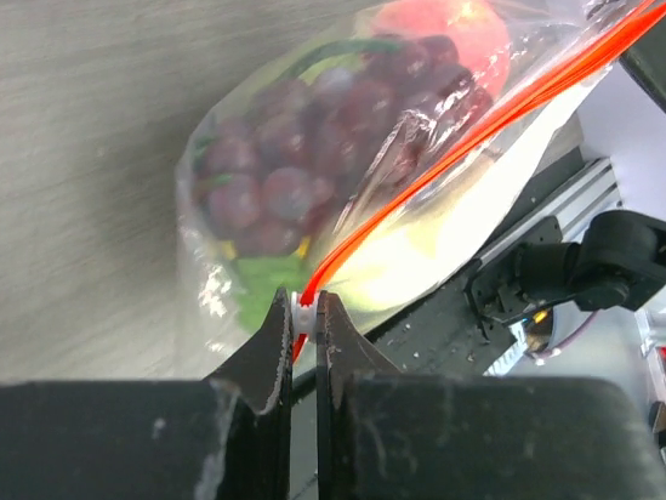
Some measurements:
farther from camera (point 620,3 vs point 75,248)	point 75,248
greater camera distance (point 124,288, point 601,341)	point 601,341
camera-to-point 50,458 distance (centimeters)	3.0
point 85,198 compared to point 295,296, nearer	point 295,296
